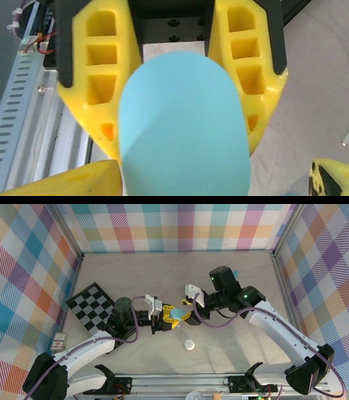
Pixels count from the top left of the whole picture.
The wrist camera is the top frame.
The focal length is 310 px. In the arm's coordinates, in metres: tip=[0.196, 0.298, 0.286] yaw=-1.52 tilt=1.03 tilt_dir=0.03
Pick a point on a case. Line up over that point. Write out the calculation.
Case: pixel (183, 145)
Spot straight below the gripper: (215, 176)
Gap right in the picture: about -0.010 m
Gap up in the picture: about 0.007 m
Picture right, in the arm's axes = (cos(yaw), sin(yaw)) = (cos(-1.52), sin(-1.52)) = (0.051, -0.999)
Picture up, in the arm's axes = (-sin(yaw), cos(yaw)) = (0.999, 0.051)
Move = gap right * picture right + gap up * picture up = -0.010 * (0.051, -0.999) + 0.007 * (0.999, 0.051) = (0.006, 0.010) m
New position = tip + move = (0.196, 0.298) + (0.006, 0.010) = (0.202, 0.308) m
Distance to move = sqrt(0.006^2 + 0.010^2) = 0.012 m
Lined up before moving (within 0.02 m)? 0.012 < 0.02, so yes
